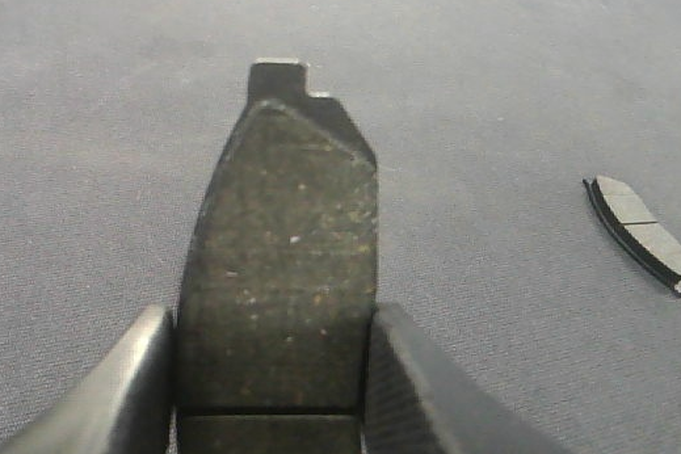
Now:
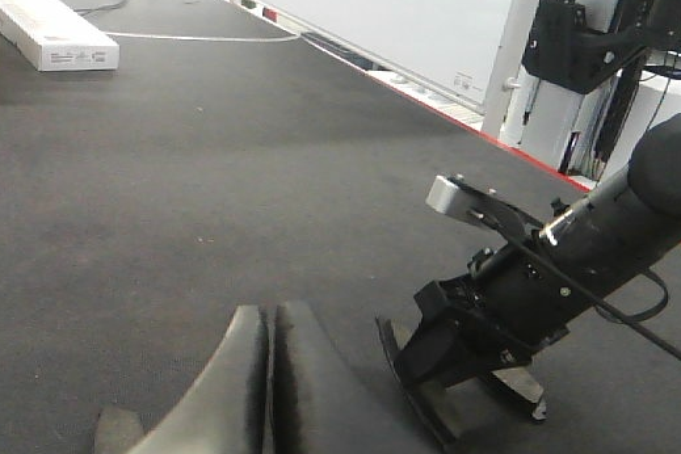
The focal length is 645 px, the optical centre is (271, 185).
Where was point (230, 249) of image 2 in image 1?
[340, 78]
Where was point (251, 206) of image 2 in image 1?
[366, 29]
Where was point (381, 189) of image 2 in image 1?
[518, 16]
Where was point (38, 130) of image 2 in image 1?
out of view
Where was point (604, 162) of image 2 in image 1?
out of view
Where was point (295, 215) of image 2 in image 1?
[416, 43]
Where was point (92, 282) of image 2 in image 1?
[193, 104]
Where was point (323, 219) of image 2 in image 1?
[447, 49]
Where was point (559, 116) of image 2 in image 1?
out of view
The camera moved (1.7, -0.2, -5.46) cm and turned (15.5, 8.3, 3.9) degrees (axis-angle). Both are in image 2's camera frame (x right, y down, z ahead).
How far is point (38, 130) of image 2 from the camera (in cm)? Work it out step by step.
In image 1: out of view, so can't triangulate
Depth ≈ 86.9 cm
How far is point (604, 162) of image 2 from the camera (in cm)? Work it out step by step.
In image 1: out of view, so can't triangulate
Depth ≈ 168.3 cm
